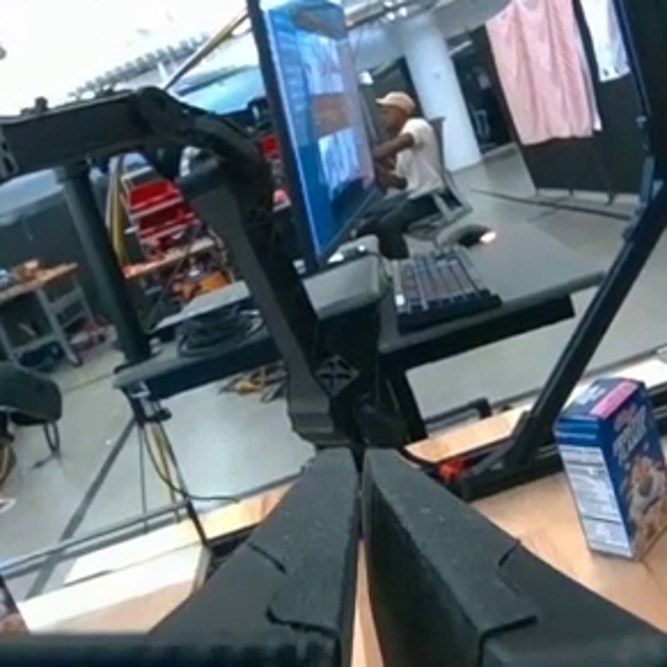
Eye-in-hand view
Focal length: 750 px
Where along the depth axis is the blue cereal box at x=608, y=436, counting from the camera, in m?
0.546
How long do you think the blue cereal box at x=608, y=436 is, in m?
0.138
